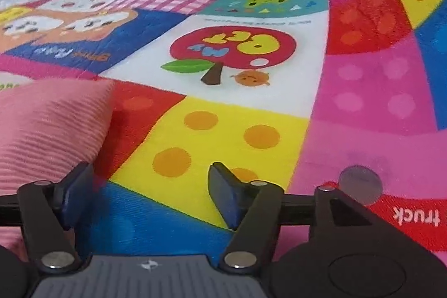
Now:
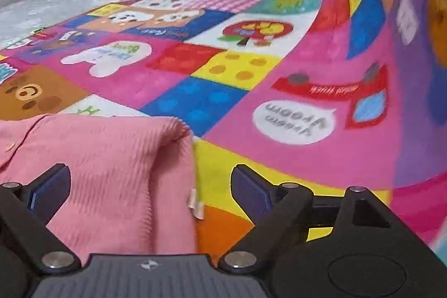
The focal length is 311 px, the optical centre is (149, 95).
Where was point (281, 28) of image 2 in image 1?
[273, 42]
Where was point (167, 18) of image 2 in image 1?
[81, 25]
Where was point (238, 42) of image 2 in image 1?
[204, 75]
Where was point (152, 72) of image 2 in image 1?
hidden
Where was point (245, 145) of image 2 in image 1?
out of view
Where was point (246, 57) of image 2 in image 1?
[231, 117]
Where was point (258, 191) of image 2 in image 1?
on the gripper
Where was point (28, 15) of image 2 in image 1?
out of view
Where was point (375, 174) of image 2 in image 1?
out of view
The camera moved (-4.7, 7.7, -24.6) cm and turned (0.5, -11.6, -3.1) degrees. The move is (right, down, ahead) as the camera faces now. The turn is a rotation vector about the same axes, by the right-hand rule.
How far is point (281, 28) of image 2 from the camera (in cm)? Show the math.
In image 1: (273, 42)
Lens distortion: too large to triangulate
Estimated depth ~ 51.8 cm
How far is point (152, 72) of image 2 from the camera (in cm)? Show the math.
In image 1: hidden, so can't triangulate
Estimated depth ~ 46.1 cm
